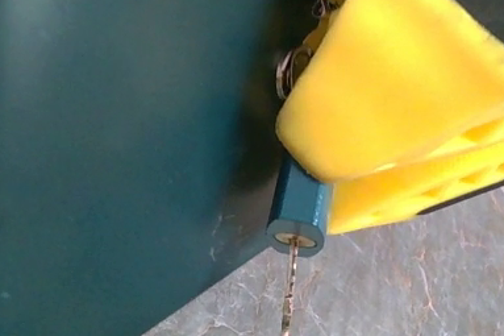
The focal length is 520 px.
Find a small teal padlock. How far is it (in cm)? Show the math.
Location: (300, 210)
Opposite edges: (272, 200), (327, 212)
Span in pixels = √((327 − 272)² + (212 − 200)²) = 56 px
Real span ≈ 1.0 cm
Distance = focal length × real span / span in pixels = 520 × 1.0 / 56 = 9.3 cm
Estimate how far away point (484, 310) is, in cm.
42.3
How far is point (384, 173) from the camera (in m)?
0.104
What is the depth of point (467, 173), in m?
0.110
